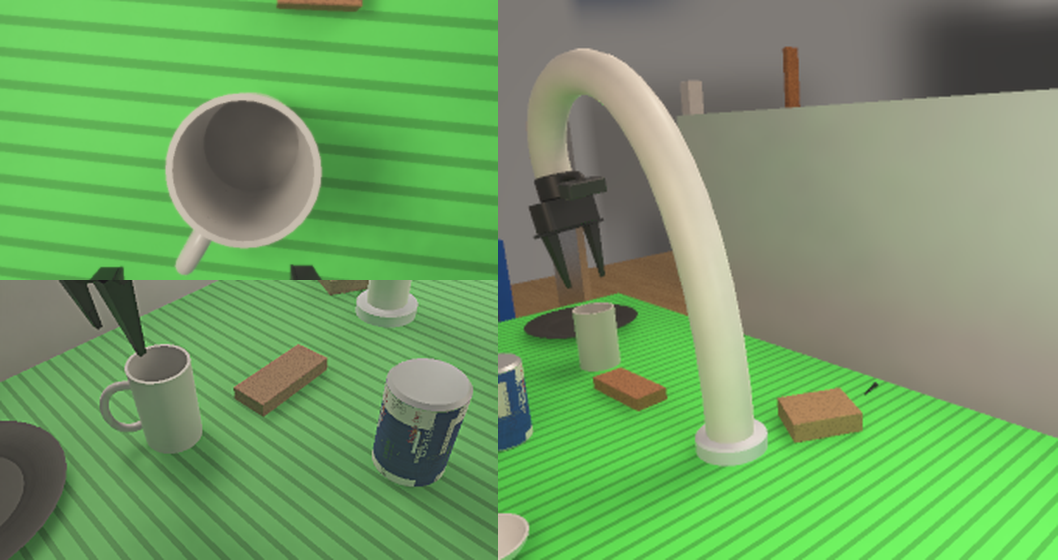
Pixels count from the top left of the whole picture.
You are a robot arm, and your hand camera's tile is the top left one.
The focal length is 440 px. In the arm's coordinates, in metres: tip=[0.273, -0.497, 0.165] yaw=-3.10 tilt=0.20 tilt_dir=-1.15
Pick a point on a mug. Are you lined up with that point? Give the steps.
Mug: at (241, 173)
Spot straight below the gripper: (235, 187)
Error right in the picture ≈ 0.004 m
Error up in the picture ≈ 0.010 m
Picture right, in the arm's axes = (cos(yaw), sin(yaw)) = (cos(-3.10), sin(-3.10)) = (-0.999, -0.042)
Picture up, in the arm's axes = (-sin(yaw), cos(yaw)) = (0.042, -0.999)
Move = error right × picture right + error up × picture up = 0.004 × (-0.999, -0.042) + 0.010 × (0.042, -0.999) = (-0.004, -0.010) m
Goal = tip + move = (0.273, -0.497) + (-0.004, -0.010) = (0.269, -0.507) m
Length of the move = √((-0.004)² + (-0.010)²) = 0.011 m
Lined up (within 0.02 m)? 0.011 < 0.02, so yes
